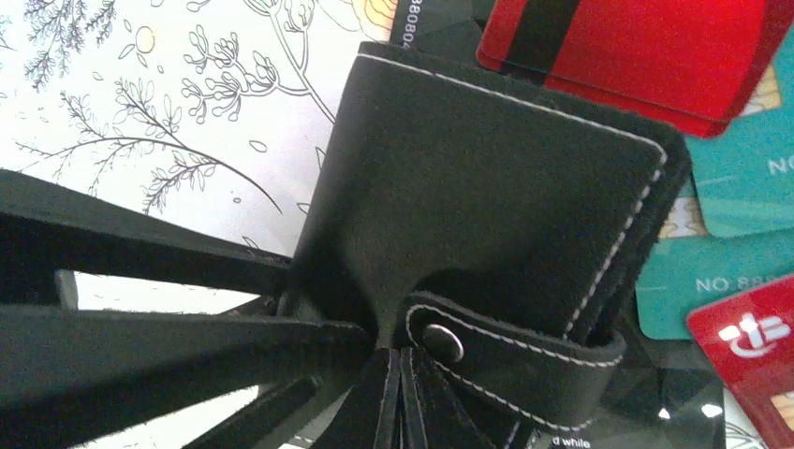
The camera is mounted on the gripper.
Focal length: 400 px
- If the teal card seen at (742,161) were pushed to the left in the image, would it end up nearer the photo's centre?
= yes
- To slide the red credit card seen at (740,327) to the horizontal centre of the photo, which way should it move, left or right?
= left
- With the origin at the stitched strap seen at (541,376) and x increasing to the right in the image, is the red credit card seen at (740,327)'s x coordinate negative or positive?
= positive
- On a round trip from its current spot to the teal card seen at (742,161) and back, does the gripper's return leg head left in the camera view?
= yes
